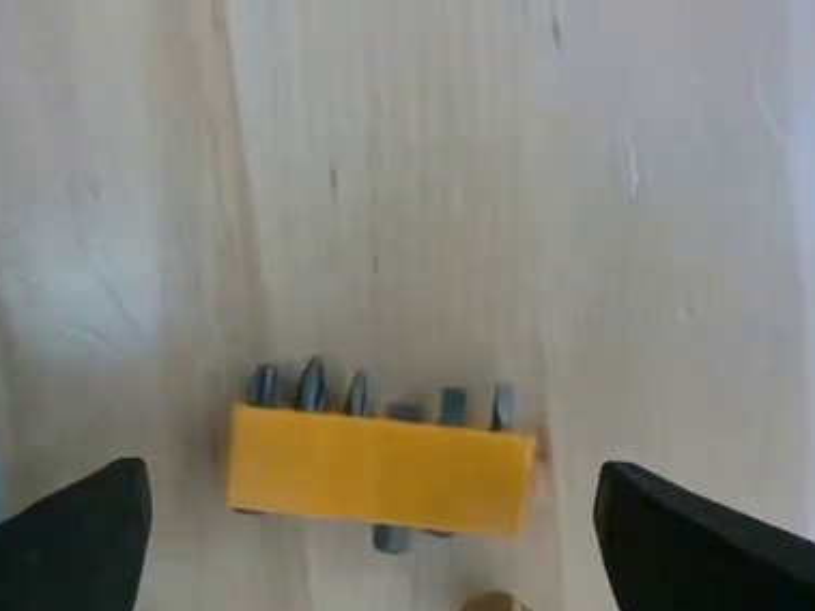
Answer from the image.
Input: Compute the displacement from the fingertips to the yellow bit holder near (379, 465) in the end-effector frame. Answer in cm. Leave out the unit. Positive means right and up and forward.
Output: (-0.2, +0.3, +0.5)
